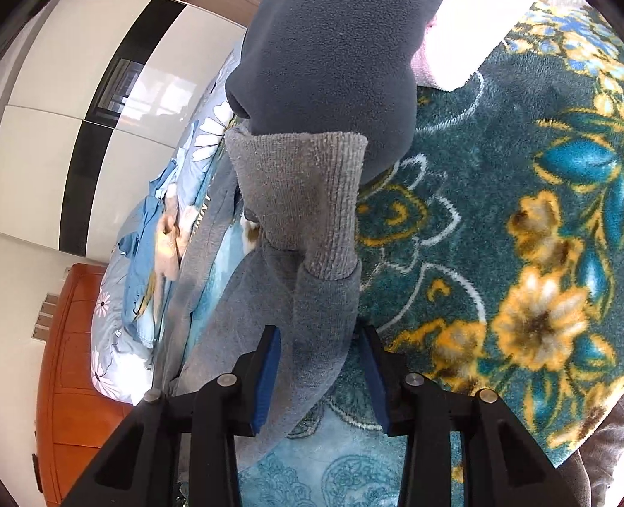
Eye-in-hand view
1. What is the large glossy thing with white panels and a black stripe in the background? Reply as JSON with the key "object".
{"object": "wardrobe"}
2. Quick one: depth of pixel (x=392, y=407)? Answer in a sentence.
The distance from the camera to pixel (x=392, y=407) is 7 centimeters.
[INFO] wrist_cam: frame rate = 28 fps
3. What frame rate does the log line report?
The log line reports a frame rate of 28 fps.
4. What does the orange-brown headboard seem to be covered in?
It seems to be covered in leather or a leather-like material.
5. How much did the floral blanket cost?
I can't tell the blanket's price from a photo.
